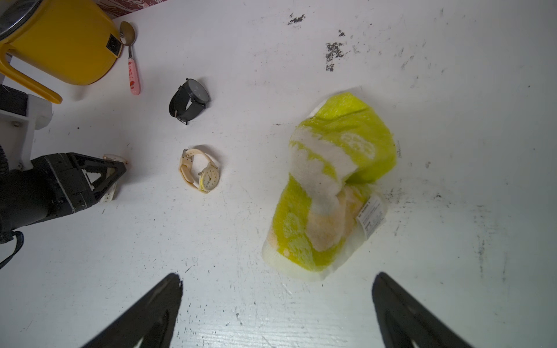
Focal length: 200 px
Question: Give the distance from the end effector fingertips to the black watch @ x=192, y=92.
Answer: 28.2cm

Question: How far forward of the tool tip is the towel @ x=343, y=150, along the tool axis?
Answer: 8.2cm

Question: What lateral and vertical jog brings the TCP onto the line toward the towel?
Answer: right by 5.1cm / up by 3.3cm

